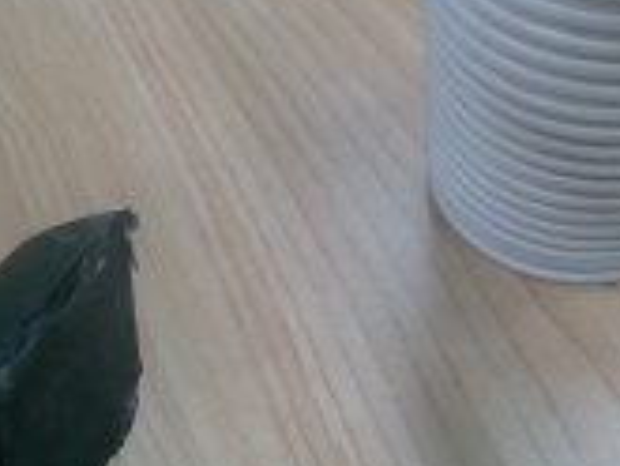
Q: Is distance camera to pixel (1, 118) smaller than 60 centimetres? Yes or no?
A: Yes.
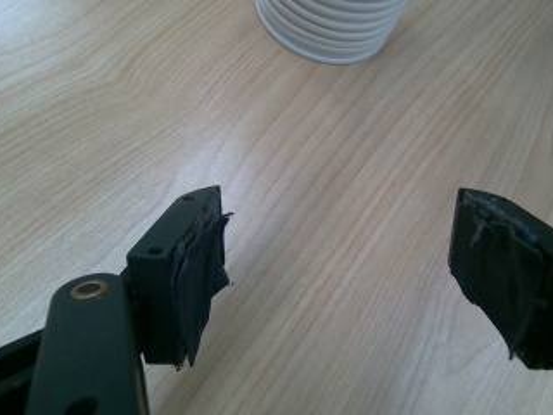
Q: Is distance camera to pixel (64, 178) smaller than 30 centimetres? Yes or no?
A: Yes.
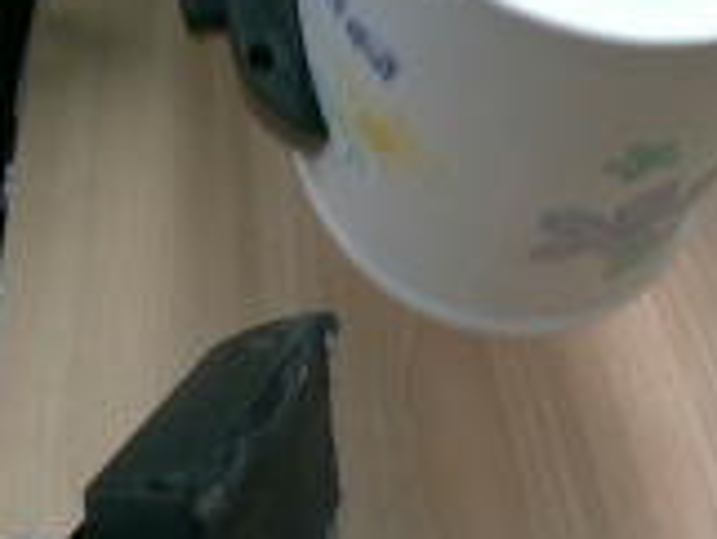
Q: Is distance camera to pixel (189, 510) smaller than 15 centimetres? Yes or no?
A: Yes.
